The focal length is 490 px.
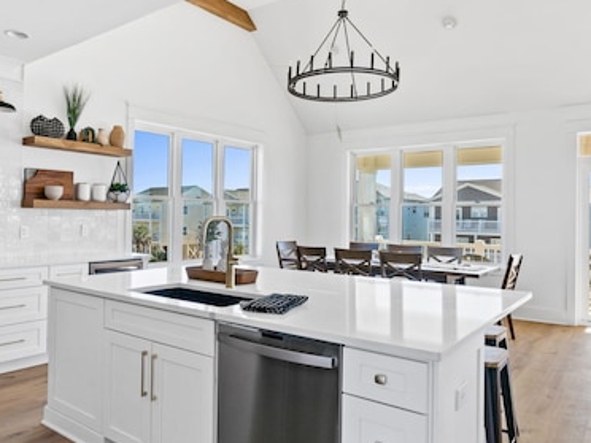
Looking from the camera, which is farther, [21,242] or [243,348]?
[21,242]

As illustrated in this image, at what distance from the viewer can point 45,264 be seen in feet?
13.0

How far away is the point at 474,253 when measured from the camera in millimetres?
6923

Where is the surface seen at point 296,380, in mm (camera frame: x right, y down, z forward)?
(-1, 605, 1857)

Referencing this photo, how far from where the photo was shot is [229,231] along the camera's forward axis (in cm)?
265

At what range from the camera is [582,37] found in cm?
542

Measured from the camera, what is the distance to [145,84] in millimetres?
5478

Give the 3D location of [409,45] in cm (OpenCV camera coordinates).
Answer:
(140, -219, 625)

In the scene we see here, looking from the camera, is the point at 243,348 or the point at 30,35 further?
the point at 30,35

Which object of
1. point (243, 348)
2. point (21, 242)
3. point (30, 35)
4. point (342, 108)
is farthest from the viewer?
point (342, 108)

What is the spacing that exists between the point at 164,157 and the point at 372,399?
484 cm

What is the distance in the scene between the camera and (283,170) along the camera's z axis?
776cm

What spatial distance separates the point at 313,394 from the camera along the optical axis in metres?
1.81

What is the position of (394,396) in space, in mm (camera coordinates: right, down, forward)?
(321, 574, 1621)

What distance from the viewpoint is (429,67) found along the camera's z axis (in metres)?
6.40

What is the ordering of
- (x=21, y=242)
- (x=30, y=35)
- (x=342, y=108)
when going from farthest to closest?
(x=342, y=108), (x=21, y=242), (x=30, y=35)

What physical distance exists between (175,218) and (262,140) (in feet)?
6.56

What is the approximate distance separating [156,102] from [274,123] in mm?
2298

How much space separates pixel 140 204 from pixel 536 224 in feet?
16.0

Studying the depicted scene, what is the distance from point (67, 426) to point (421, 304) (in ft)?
7.01

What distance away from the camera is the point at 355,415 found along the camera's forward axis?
67.1 inches

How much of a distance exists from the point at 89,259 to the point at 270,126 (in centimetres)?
388
